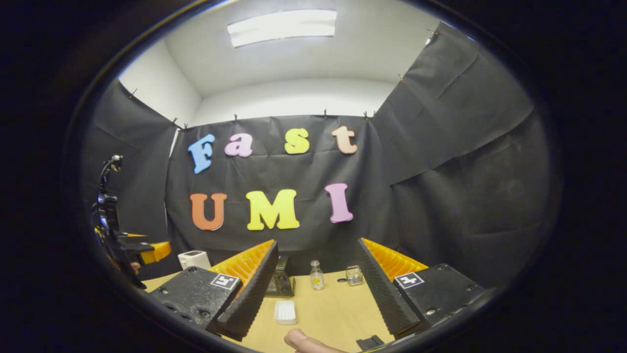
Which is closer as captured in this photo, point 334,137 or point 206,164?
point 206,164

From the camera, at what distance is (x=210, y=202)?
94.3cm

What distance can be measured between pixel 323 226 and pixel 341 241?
0.584 feet

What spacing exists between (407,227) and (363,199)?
404 millimetres

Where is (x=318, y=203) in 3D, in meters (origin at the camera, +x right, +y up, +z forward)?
(0.025, -0.182, 1.061)

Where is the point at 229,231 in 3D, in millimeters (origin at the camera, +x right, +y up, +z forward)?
(-578, -395, 901)

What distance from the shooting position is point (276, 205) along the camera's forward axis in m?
1.024

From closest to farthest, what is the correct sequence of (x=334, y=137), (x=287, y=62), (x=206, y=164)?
(x=206, y=164) < (x=334, y=137) < (x=287, y=62)

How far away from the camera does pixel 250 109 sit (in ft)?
5.543

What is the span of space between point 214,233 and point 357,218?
40.02 inches

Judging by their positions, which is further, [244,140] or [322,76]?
[322,76]

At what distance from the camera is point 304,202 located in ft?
3.464

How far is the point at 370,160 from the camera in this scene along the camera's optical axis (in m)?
1.196

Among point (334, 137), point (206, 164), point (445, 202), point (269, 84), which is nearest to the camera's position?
point (445, 202)

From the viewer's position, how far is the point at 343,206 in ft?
3.494

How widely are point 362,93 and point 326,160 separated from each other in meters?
1.669

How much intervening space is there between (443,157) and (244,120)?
149.0cm

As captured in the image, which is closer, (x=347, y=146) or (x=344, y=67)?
(x=347, y=146)

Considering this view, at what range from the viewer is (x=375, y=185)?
1.123m

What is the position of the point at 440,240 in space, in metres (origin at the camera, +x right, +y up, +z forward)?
(0.687, -0.377, 0.593)

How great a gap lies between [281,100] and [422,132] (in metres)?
1.688

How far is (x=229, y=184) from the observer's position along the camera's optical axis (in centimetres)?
101.7

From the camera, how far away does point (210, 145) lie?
3.493 ft
